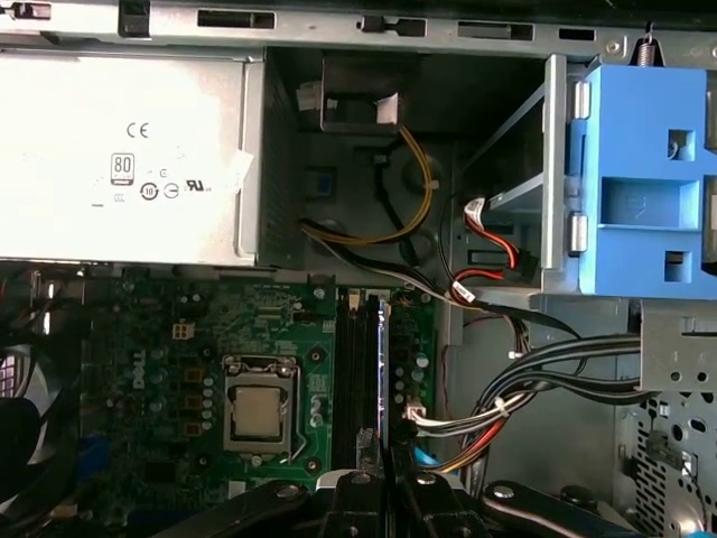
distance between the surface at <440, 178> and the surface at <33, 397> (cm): 27.6
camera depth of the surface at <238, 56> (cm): 16.4
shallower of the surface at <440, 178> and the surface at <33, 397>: surface at <33, 397>
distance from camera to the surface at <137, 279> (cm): 30.7
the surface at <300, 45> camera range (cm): 15.7
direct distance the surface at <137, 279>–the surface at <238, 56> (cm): 19.8
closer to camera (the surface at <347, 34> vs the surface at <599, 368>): surface at <347, 34>
